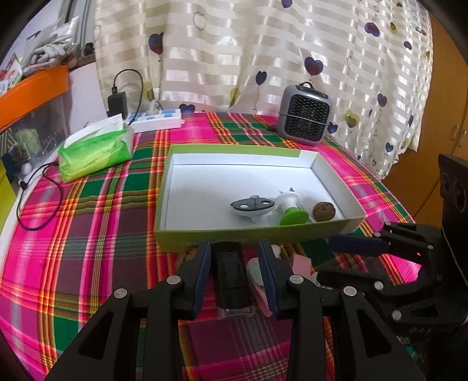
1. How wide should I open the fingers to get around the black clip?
roughly 27 mm
